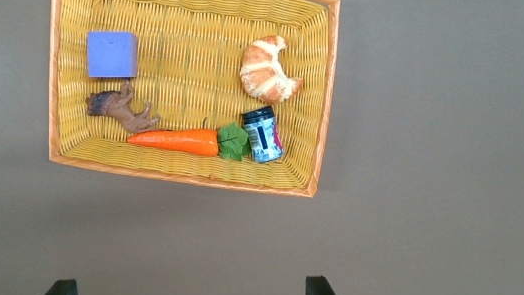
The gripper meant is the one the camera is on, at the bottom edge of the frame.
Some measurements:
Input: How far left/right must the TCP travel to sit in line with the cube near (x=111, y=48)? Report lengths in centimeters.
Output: 14cm left
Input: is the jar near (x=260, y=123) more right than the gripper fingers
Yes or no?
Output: Yes
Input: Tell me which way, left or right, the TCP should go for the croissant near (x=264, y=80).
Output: Right
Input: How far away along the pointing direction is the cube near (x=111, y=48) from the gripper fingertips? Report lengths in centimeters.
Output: 39cm
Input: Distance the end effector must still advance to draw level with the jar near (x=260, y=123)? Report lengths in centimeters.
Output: 41cm
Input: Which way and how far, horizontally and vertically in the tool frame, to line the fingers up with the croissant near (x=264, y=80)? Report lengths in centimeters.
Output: 8cm right, 10cm up
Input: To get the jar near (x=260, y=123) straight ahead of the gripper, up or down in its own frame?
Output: Up
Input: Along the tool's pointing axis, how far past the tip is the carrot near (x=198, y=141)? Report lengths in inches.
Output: 17in
